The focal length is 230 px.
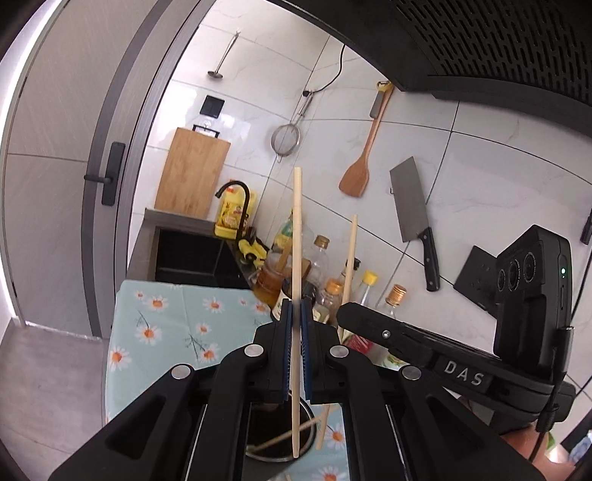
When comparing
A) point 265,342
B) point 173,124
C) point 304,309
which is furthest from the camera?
point 173,124

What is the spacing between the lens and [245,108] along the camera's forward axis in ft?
2.98

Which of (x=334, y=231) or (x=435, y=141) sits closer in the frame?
(x=435, y=141)

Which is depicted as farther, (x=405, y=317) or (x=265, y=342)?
(x=405, y=317)

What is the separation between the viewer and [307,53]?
0.90 m

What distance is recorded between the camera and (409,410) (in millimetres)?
47

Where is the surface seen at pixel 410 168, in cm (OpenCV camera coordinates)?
(25.4, -16.2, 45.9)

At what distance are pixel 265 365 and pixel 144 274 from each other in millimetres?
637

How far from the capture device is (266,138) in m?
1.01

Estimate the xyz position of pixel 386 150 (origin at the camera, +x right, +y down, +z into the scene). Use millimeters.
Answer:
(235, -236, 546)

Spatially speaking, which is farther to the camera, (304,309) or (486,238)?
(486,238)

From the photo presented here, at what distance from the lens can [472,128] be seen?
0.35 metres

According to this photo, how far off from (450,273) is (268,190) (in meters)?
0.87

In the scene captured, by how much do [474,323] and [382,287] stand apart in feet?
0.77

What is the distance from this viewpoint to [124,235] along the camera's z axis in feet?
2.90

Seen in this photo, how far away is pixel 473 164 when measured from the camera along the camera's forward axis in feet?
1.15

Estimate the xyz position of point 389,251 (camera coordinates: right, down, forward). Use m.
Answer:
(0.213, 0.024, 0.504)

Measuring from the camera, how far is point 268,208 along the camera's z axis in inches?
41.10

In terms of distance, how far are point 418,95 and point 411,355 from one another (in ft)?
2.07

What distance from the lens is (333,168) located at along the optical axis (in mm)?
716

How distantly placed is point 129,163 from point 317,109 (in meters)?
0.82

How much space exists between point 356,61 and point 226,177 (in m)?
0.75

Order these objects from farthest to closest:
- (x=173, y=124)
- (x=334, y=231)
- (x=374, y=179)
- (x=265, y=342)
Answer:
(x=173, y=124), (x=334, y=231), (x=374, y=179), (x=265, y=342)
